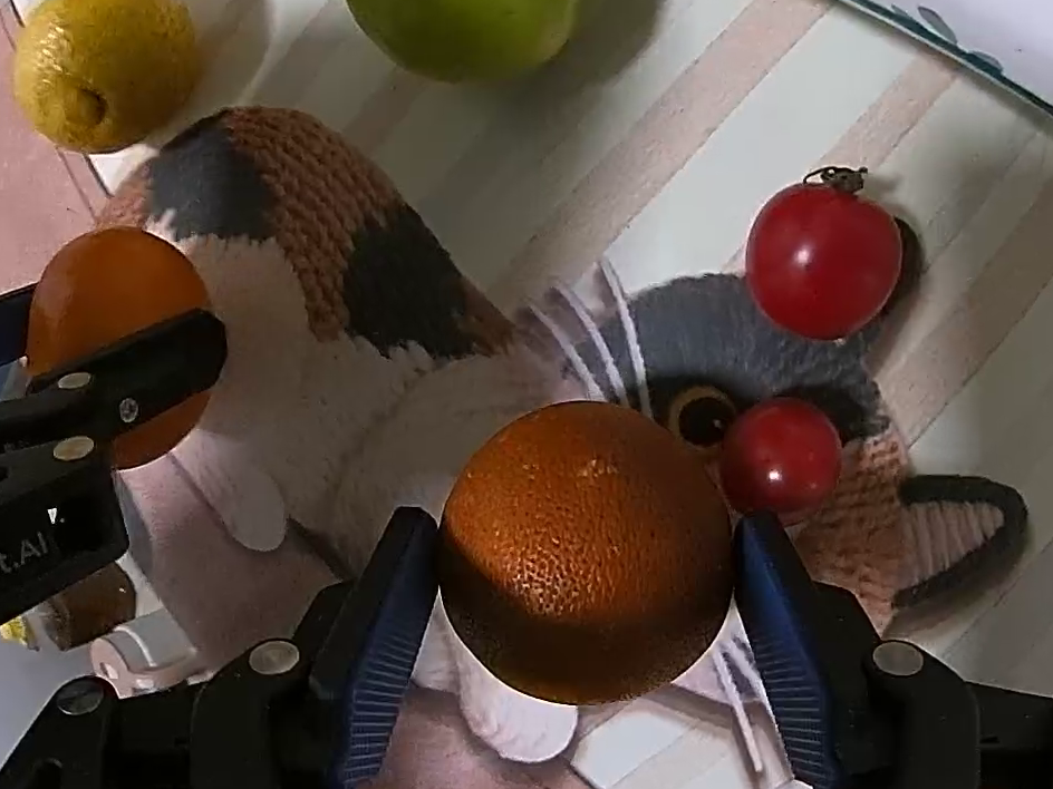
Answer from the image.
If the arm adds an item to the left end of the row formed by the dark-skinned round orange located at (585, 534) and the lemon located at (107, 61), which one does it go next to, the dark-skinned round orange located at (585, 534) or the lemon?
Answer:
The lemon.
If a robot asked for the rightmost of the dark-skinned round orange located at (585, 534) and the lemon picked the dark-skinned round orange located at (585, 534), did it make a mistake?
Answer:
No.
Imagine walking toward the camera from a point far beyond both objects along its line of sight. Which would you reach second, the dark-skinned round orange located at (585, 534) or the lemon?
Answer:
The dark-skinned round orange.
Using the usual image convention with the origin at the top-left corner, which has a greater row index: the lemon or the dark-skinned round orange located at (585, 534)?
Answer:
The dark-skinned round orange.
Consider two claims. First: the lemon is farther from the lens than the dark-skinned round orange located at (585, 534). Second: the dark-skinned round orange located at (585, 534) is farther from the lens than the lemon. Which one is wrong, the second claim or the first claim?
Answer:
The second claim.
